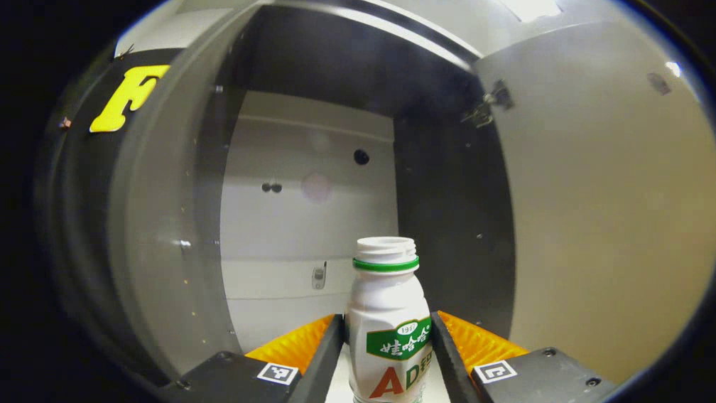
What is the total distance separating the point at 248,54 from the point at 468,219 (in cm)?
43.9

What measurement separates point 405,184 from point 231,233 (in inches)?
13.88

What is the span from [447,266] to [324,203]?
9.96 inches

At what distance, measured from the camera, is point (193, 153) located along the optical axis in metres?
0.15

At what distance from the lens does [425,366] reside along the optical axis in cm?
10.5

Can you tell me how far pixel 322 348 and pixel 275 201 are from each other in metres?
0.32

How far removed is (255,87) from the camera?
1.247ft

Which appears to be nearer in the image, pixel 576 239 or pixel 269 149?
pixel 576 239

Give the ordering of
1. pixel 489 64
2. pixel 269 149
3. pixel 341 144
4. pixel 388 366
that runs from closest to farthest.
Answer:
1. pixel 388 366
2. pixel 489 64
3. pixel 269 149
4. pixel 341 144

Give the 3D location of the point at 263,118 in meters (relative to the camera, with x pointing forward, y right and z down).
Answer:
(0.391, -0.187, -0.182)

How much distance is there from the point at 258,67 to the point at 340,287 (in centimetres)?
47.8

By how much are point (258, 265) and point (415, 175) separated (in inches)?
13.80

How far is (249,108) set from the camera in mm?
381

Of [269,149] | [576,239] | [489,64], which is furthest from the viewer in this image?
[269,149]

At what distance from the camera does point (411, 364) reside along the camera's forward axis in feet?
0.32

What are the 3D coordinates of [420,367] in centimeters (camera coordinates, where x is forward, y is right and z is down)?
(10.2, 3.5, 11.7)

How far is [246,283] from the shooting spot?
1.072 feet

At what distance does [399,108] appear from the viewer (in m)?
0.47

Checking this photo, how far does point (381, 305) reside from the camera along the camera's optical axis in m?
0.10

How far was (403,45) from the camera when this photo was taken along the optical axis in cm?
24.5

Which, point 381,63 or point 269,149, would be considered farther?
point 269,149

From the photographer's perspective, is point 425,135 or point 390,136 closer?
point 425,135

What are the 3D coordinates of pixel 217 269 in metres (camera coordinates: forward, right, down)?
(0.270, -0.207, 0.108)
